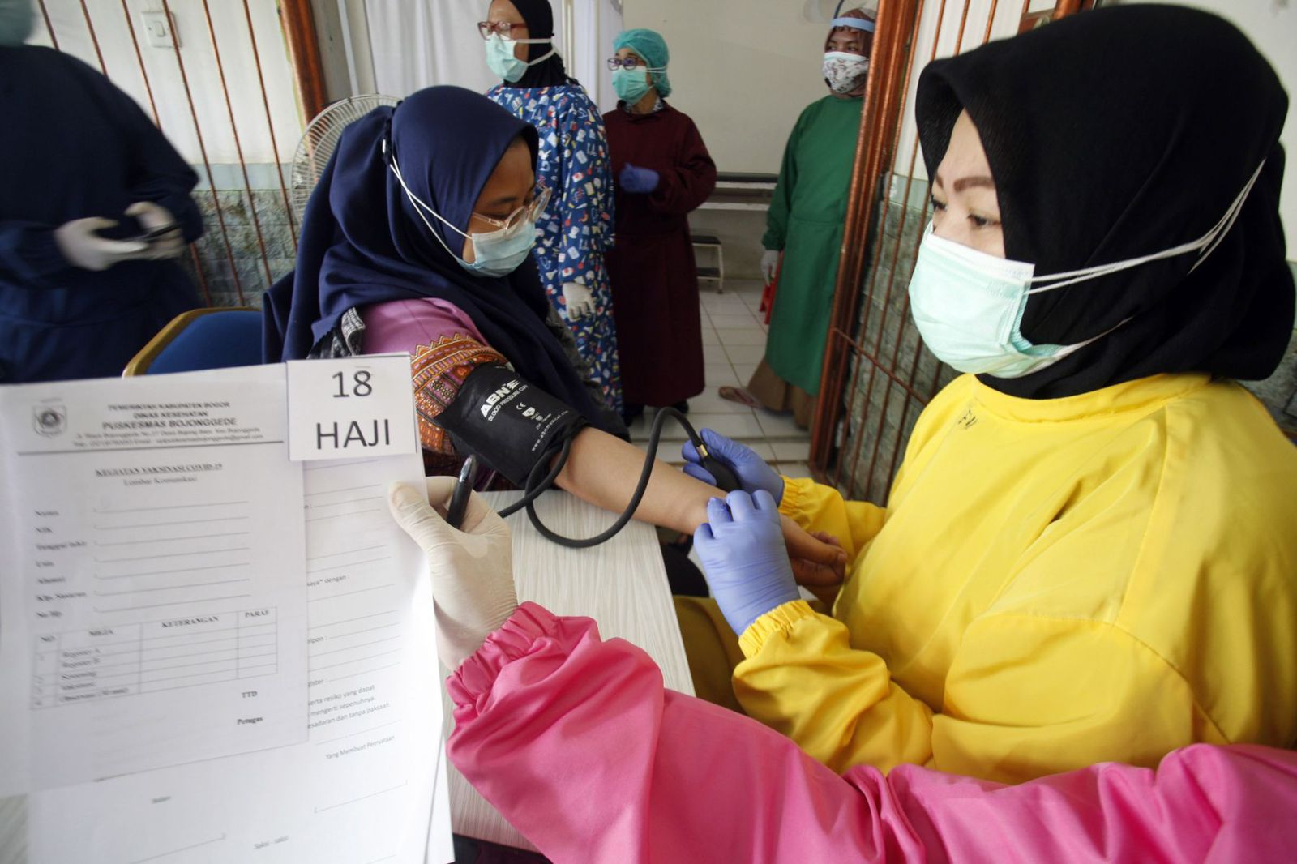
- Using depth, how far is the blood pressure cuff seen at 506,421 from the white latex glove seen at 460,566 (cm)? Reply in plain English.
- Just about 25.5cm.
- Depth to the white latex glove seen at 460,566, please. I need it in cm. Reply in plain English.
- Estimated at 42.8cm.
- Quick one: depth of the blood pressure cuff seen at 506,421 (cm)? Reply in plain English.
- Roughly 66.5cm.
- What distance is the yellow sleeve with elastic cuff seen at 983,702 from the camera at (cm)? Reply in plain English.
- About 46.9cm from the camera.
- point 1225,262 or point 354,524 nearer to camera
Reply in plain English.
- The closer one is point 354,524.
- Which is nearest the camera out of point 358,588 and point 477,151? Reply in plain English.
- Should be point 358,588.
